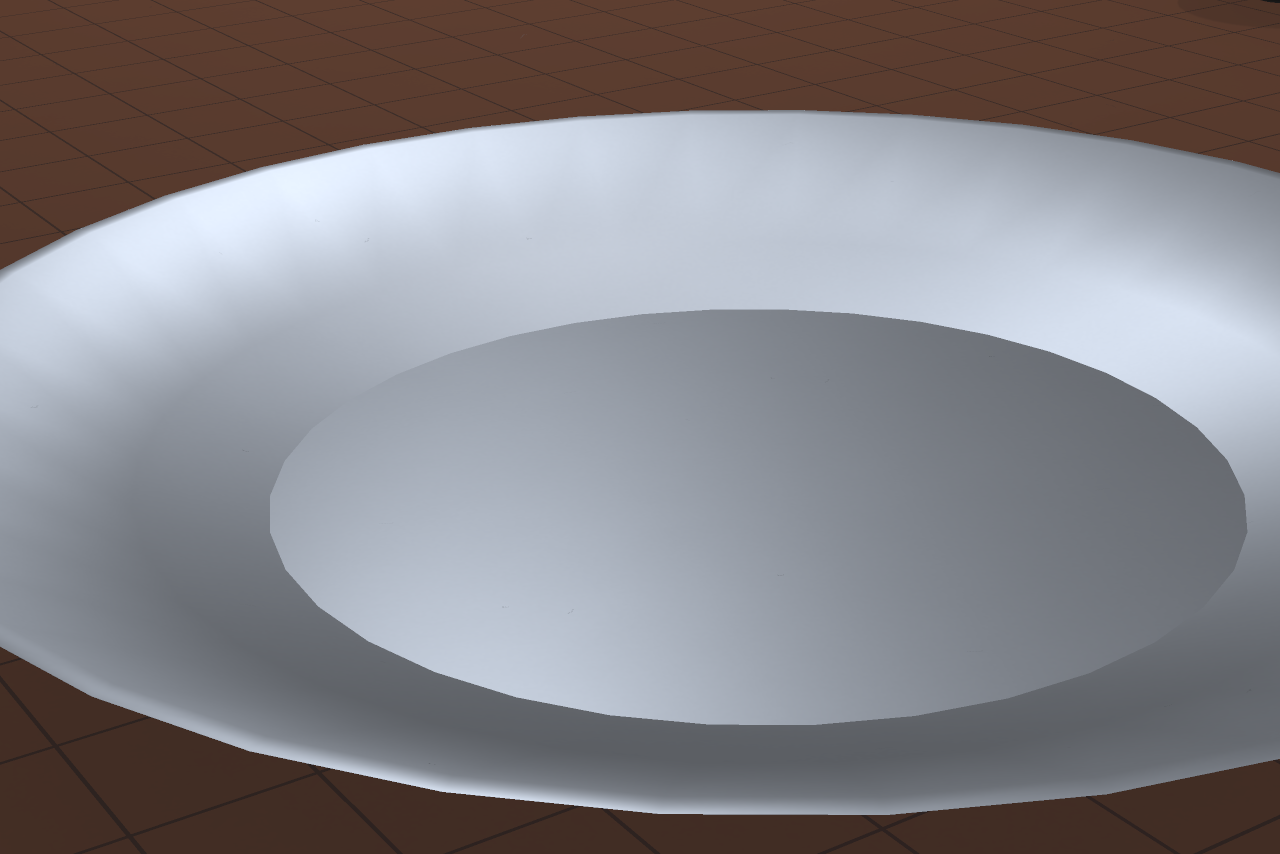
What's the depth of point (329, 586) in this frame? 11.7 inches.
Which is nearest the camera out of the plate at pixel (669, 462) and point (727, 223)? The plate at pixel (669, 462).
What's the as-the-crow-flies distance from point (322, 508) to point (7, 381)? 1.9 inches.
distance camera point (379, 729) 9.5 inches.
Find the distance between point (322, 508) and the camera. 12.5 inches.
